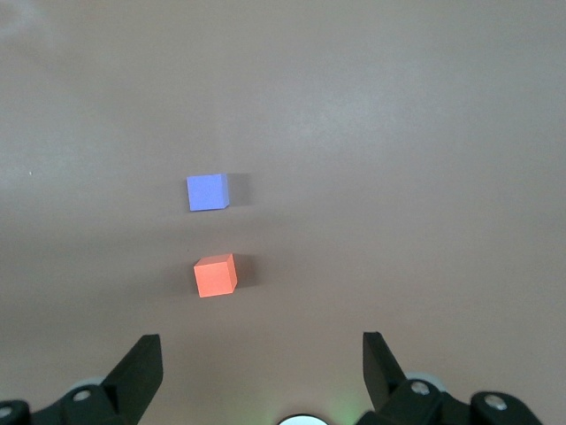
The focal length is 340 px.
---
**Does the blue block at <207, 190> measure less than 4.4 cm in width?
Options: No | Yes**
No

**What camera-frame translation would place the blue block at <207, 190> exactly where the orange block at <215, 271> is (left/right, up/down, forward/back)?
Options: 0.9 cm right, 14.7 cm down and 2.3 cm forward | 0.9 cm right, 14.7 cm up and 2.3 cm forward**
0.9 cm right, 14.7 cm down and 2.3 cm forward

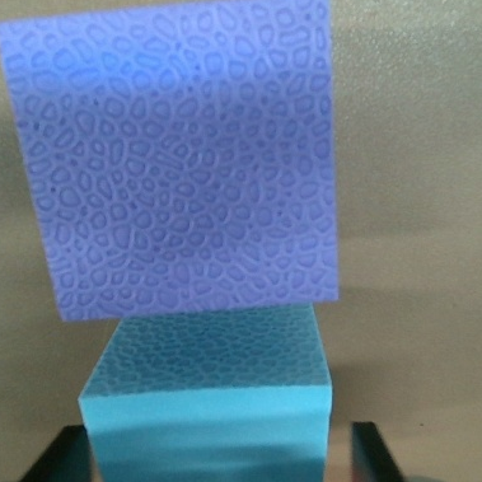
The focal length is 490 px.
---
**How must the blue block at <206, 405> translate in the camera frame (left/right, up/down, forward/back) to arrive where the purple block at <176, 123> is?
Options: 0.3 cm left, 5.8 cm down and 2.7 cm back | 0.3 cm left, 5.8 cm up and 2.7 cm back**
0.3 cm left, 5.8 cm up and 2.7 cm back

